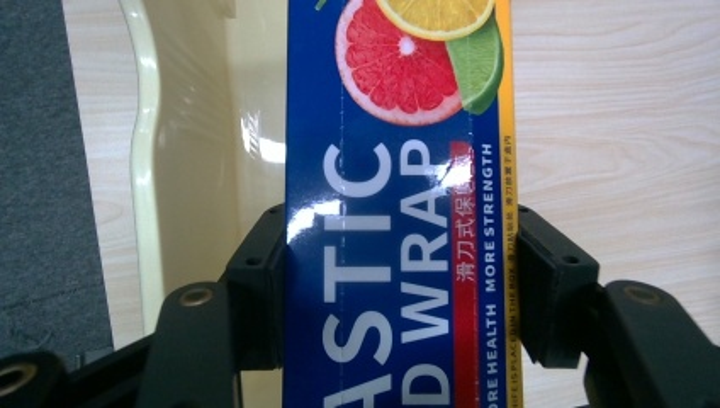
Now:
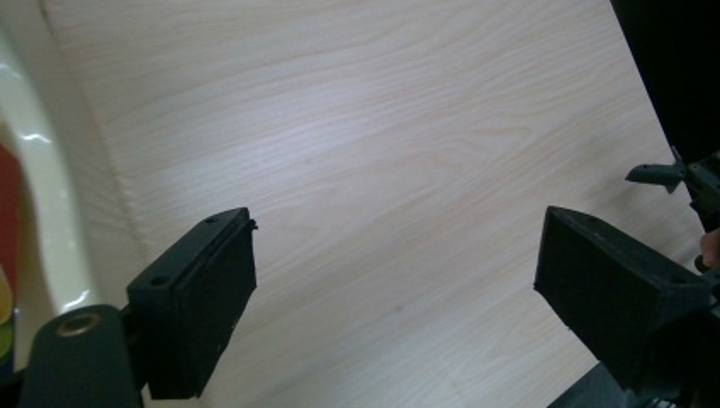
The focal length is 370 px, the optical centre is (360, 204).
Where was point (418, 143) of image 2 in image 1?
[614, 133]
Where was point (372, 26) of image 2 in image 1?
[609, 21]
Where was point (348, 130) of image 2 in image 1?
[561, 105]
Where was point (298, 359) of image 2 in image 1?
hidden
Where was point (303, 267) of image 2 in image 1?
hidden
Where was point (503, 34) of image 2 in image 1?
out of view
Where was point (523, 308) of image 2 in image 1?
hidden
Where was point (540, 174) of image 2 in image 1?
[719, 193]
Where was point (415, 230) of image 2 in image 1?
[587, 204]
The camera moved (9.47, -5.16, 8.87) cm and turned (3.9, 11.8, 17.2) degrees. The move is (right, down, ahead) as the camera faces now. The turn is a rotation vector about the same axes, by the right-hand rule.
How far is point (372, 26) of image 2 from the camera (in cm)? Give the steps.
In image 1: (609, 21)
Lens distortion: small
With the camera's turn undone = (609, 21) rotated by (-3.9, -11.8, -17.2) degrees = (454, 19)
Disparity in x = 454 - 372 = 82 px
Pixels from centre = 454 - 360 = 94 px
Depth = (focal length * move right - pixels from centre * move ahead) / disparity = (370 * 9.47 - 94 * 8.87) / 82 = (3503.9 - 833.78) / 82 = 2670.12 / 82 = 32.6 cm
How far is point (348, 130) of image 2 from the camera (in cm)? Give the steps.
In image 1: (561, 105)
Lens distortion: small
With the camera's turn undone = (561, 105) rotated by (-3.9, -11.8, -17.2) degrees = (439, 99)
Disparity in x = 439 - 348 = 91 px
Pixels from centre = 439 - 360 = 79 px
Depth = (focal length * move right - pixels from centre * move ahead) / disparity = (370 * 9.47 - 79 * 8.87) / 91 = (3503.9 - 700.73) / 91 = 2803.17 / 91 = 30.8 cm
